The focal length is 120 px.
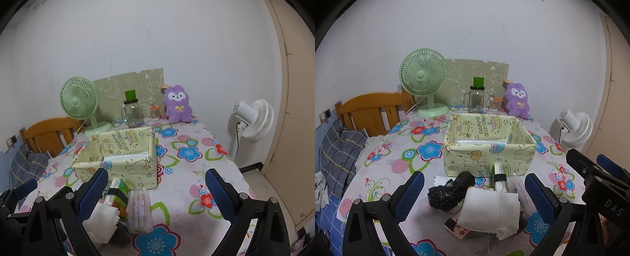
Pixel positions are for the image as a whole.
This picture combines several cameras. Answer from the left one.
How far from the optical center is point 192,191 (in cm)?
24.9

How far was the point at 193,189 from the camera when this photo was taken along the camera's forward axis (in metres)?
0.25

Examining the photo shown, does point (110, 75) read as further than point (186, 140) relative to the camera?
Yes

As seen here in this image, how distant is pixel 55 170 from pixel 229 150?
1144 mm

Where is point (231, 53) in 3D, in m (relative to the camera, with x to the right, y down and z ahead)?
(0.483, -0.497, 0.596)

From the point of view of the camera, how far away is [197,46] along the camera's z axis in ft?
1.94

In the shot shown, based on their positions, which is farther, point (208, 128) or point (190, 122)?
point (208, 128)

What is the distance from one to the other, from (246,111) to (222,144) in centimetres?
37.5

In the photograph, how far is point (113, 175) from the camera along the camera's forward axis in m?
0.24

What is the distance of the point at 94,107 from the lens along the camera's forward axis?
528 mm

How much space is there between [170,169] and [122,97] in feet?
1.77

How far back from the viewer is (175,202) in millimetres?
229

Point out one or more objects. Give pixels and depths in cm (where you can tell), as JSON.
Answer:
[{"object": "purple plush rabbit", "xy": [178, 104], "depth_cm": 60.5}, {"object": "black band", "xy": [117, 192]}, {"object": "pale yellow cartoon-print fabric box", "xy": [121, 156], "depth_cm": 38.4}, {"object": "folded white cloth", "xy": [103, 220], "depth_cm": 14.5}, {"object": "white floor fan", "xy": [252, 119], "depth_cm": 57.2}]

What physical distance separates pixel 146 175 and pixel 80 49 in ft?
2.68

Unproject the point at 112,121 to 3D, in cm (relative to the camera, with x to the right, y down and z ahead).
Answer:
(-29.0, -4.4, 76.1)

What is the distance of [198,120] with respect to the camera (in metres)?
0.62

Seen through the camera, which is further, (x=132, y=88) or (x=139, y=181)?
(x=132, y=88)

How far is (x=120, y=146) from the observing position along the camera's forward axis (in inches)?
14.83
